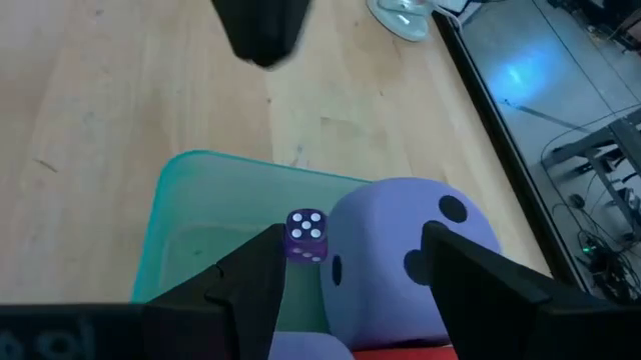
Any idea how wide the small purple die is?
0.5 inches
Compare the small purple die with the translucent teal tray: which one is closer to the camera?
the small purple die
how far apart the small purple die seen at column 305, row 224 and the translucent teal tray seen at column 225, row 194
4.6 inches
